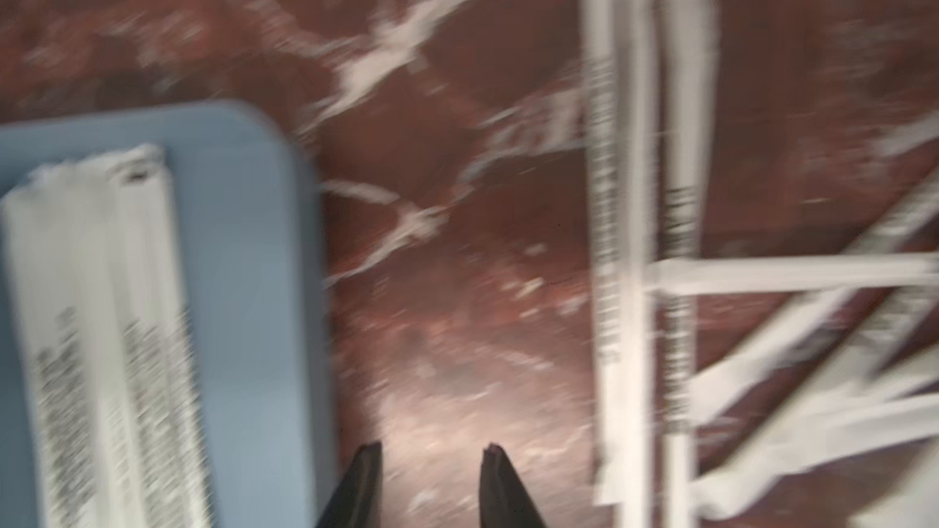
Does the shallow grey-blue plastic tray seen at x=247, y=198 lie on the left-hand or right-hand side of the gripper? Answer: left
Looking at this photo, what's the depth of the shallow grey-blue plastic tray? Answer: about 19.3 centimeters
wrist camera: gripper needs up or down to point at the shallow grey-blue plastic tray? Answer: up
